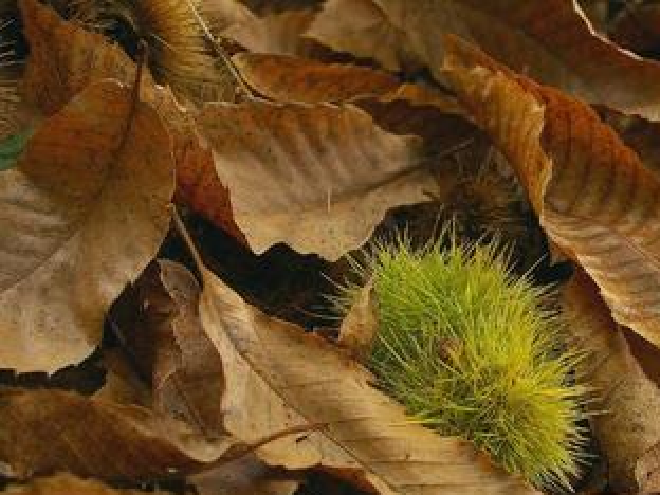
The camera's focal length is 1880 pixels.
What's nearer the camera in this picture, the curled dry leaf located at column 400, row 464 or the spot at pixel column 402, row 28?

The curled dry leaf located at column 400, row 464

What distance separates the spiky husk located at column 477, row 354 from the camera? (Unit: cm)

Roughly 45.2 centimeters

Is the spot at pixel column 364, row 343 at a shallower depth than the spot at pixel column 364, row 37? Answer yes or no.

Yes

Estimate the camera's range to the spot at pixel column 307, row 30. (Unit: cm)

Roughly 55.3 centimeters

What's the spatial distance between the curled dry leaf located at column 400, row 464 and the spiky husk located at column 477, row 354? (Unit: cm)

Roughly 3.5 centimeters

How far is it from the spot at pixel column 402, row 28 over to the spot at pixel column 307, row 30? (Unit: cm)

Roughly 2.8 centimeters

